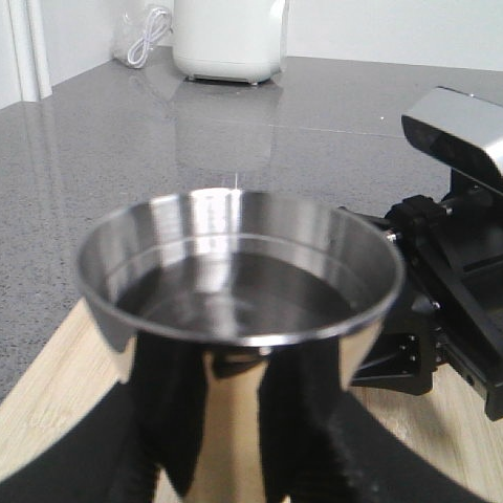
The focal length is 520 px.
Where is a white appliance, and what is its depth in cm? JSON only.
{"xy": [224, 39], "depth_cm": 91.0}
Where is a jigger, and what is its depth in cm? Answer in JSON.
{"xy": [241, 303], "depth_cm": 9.5}
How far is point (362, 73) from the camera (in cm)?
113.0
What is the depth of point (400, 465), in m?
0.070
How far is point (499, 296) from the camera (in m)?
0.247
